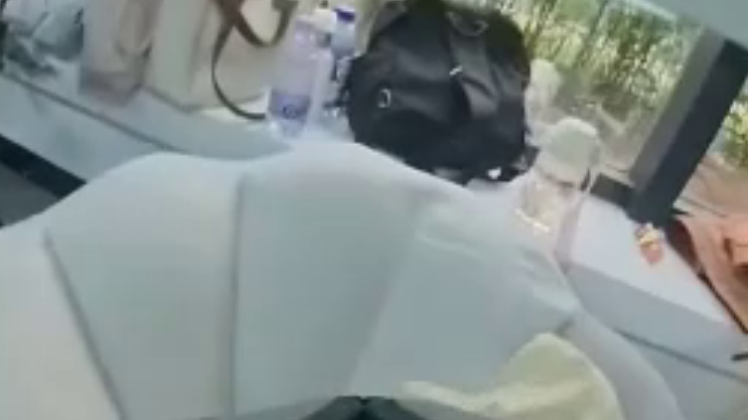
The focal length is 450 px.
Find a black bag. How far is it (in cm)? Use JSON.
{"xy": [433, 84], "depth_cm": 74.3}
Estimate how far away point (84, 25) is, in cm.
64.4
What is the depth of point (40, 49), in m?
0.718
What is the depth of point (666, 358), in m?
0.676
